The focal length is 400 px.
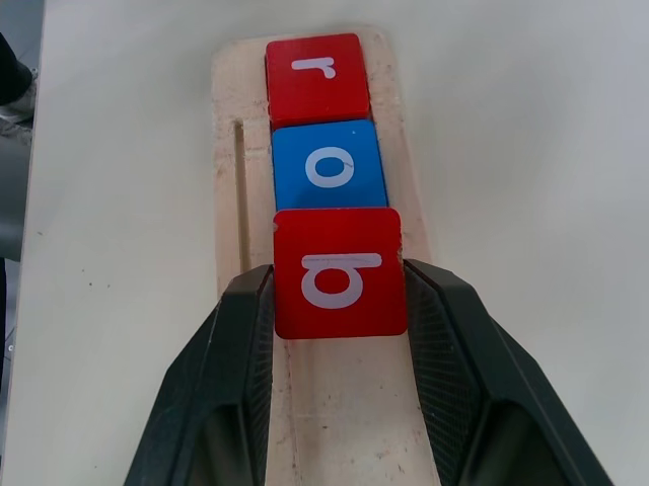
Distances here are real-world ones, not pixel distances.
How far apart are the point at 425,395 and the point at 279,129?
3.23 inches

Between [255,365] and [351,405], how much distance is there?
0.05 metres

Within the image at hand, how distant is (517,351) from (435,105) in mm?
93

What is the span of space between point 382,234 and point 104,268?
0.297 feet

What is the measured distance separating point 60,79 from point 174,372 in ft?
0.48

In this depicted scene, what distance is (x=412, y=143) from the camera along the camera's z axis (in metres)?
0.13

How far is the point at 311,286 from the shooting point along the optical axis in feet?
0.31

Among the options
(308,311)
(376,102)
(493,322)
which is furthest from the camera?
(376,102)

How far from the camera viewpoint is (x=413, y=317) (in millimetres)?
91

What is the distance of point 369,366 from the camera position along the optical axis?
0.343ft

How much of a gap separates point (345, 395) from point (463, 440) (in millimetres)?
45

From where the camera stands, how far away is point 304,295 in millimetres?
94

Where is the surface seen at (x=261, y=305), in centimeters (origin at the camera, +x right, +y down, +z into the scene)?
(-1.1, 1.2, 7.5)

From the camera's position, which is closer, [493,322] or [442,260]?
[493,322]

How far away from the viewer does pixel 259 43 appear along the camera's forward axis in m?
0.14

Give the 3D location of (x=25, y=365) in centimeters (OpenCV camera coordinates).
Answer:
(-9.0, 3.8, 12.2)

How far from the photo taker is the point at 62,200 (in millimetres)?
137

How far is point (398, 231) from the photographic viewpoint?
0.318 ft

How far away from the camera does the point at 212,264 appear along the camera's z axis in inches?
4.80

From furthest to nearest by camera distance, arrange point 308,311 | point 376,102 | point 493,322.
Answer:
point 376,102, point 308,311, point 493,322

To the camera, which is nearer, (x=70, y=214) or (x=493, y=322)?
(x=493, y=322)

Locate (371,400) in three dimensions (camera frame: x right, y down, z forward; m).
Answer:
(0.014, 0.041, 0.102)

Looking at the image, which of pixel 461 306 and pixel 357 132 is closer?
pixel 461 306
